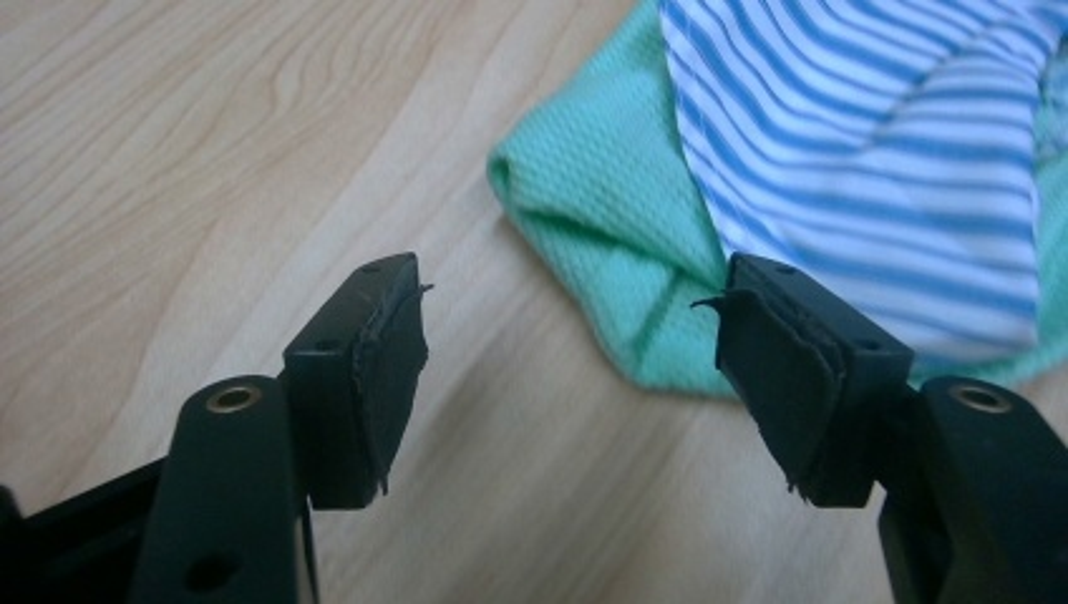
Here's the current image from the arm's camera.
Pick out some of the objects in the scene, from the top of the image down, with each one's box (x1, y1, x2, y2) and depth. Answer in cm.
1. blue white striped cloth: [660, 0, 1068, 367], 13.2 cm
2. green cloth: [489, 0, 1068, 395], 12.1 cm

